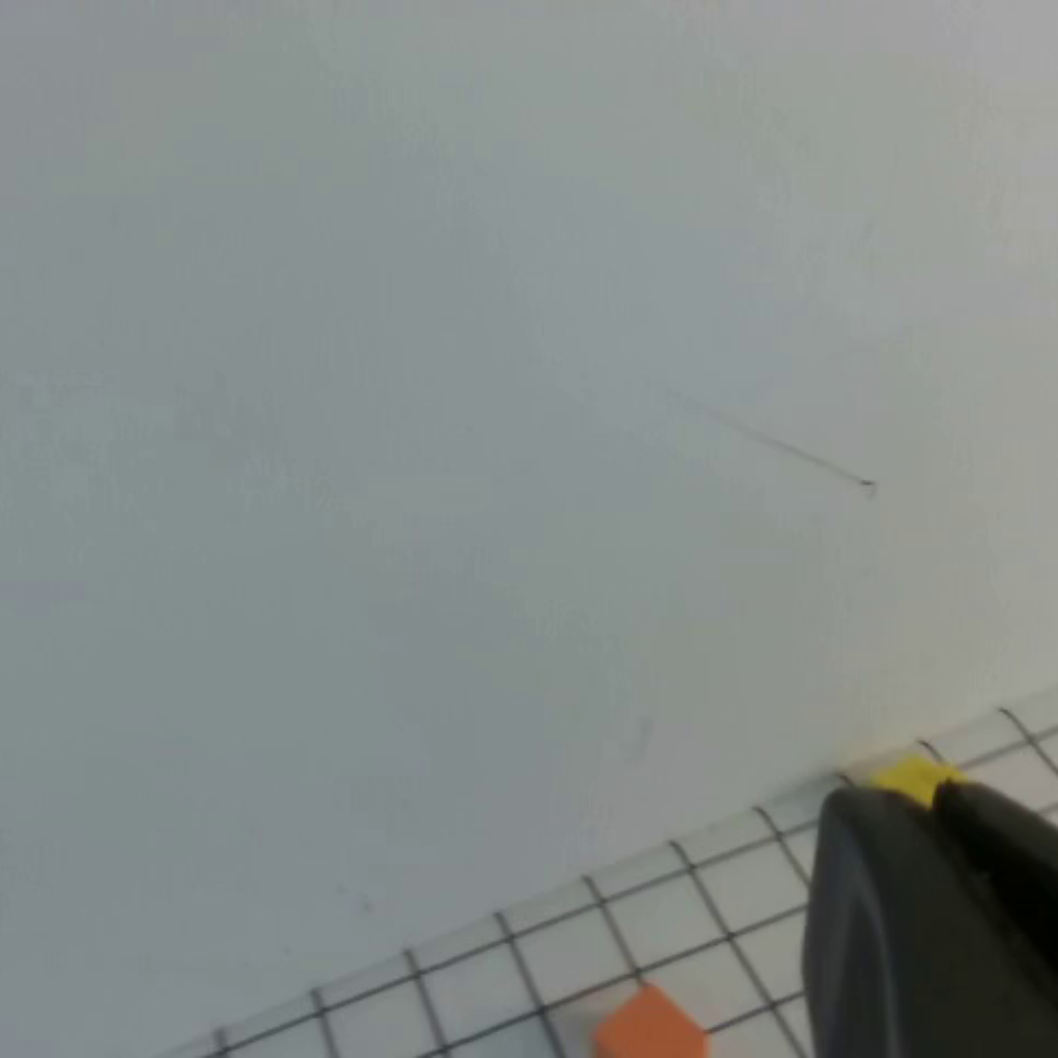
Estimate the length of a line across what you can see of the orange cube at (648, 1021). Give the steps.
Actual size: about 3.9 cm
Edges: (605, 1021), (693, 1021)
Size in the image = 693 - 605 = 88 px
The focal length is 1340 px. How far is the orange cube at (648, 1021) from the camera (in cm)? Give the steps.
Depth = focal length * actual size / size in the image = 1340 * 3.9 / 88 = 59.4 cm
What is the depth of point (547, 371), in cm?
46.9
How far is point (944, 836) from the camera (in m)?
0.102
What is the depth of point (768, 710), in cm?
64.3
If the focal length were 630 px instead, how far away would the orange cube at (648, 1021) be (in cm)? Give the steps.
Depth = focal length * actual size / size in the image = 630 * 3.9 / 88 = 27.9 cm
